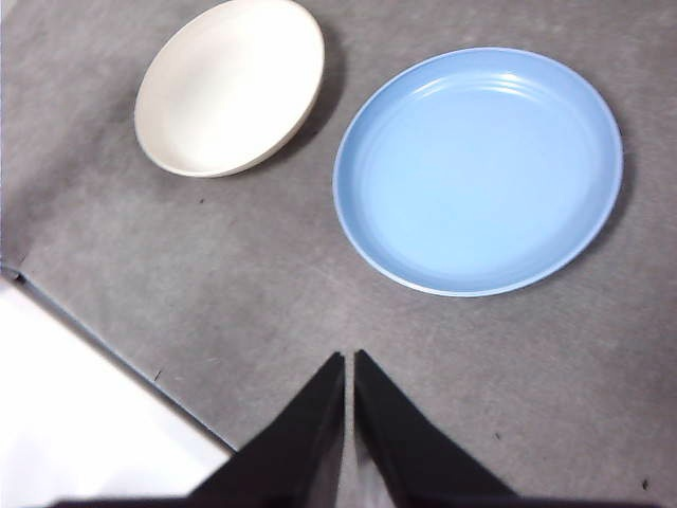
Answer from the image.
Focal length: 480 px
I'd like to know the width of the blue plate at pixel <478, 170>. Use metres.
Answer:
Approximately 0.200 metres
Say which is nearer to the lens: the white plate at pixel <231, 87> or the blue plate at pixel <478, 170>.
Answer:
The blue plate
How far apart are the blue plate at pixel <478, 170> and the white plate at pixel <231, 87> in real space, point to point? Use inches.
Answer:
Approximately 10.3 inches
